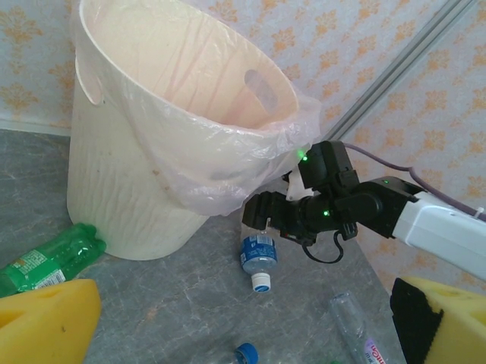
1. If the green bottle at column 56, row 262 had been mistakenly moved to exactly where the blue-labelled bottle at column 259, row 253 is, which way would it need to go back in the image, left or right?
left
2. If the blue-labelled bottle at column 259, row 253 is dragged toward the green bottle at column 56, row 262, which side of the blue-labelled bottle at column 259, row 253 leads, left or right?
left
3. In 'the blue-labelled bottle at column 259, row 253 is ___ the camera than the green bottle at column 56, row 262', which phrase, closer to or farther from, would make the sentence right?
farther from
4. Suppose a depth sensor read the blue-labelled bottle at column 259, row 253 as exactly as far away as the green bottle at column 56, row 262, and the reading for the green bottle at column 56, row 262 was accurate. Was the reading for the blue-labelled bottle at column 259, row 253 too low or too high?
too low
